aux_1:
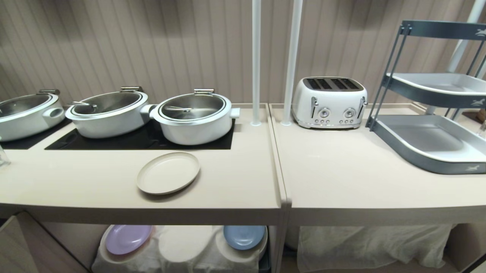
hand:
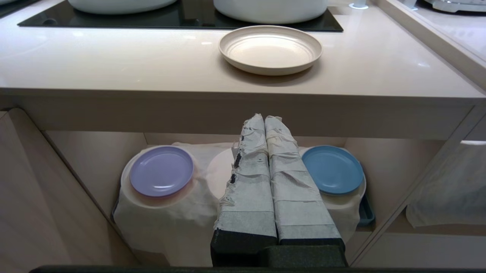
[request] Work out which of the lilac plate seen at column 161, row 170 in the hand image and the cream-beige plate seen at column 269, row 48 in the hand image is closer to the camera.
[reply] cream-beige plate
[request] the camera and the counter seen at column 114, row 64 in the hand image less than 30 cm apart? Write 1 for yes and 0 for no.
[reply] 0
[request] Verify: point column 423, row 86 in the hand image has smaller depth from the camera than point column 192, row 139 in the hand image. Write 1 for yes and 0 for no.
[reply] 1
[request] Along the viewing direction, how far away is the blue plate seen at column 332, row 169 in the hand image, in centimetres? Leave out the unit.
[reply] 82.2
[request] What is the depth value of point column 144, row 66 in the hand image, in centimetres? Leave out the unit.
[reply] 46.4
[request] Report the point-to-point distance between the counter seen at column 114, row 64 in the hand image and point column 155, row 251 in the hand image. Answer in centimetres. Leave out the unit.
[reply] 65.9
